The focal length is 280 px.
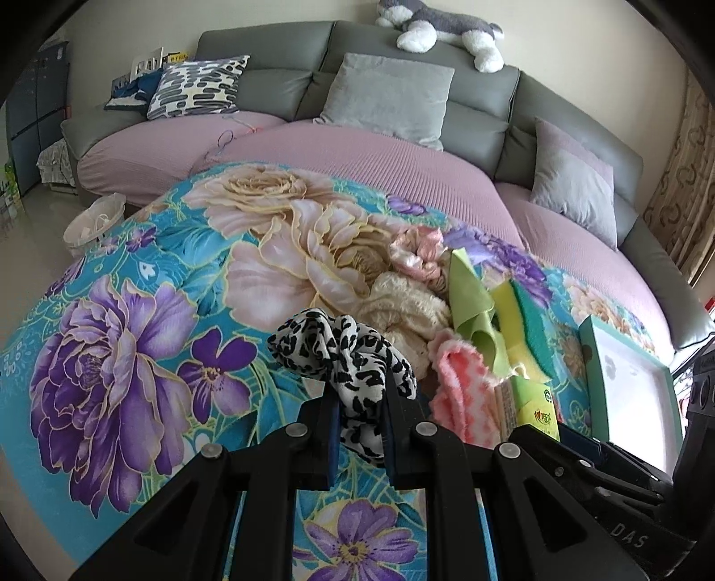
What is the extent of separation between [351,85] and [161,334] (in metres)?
0.888

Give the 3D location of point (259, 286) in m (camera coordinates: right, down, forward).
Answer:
(-0.088, -0.019, 0.237)

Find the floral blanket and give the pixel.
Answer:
(134, 313)

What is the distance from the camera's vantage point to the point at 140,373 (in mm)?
157

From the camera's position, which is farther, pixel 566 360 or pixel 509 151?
pixel 509 151

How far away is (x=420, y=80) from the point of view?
0.654m

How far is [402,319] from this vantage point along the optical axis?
7.83 inches

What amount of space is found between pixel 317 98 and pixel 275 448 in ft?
3.690

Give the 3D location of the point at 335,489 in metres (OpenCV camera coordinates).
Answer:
(-0.013, 0.114, 0.145)

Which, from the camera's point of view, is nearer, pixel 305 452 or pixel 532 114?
pixel 305 452

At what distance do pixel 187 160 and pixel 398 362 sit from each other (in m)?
0.710

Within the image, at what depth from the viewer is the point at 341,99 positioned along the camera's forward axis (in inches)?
26.58

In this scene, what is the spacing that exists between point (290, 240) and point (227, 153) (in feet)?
1.328

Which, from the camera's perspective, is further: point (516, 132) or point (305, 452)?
point (516, 132)

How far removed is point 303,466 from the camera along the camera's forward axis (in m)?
0.066

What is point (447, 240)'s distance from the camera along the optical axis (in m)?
0.331

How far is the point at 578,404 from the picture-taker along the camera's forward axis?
0.217m

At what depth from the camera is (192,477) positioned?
5.3 centimetres

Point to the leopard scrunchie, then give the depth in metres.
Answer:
[344, 358], 0.099 metres
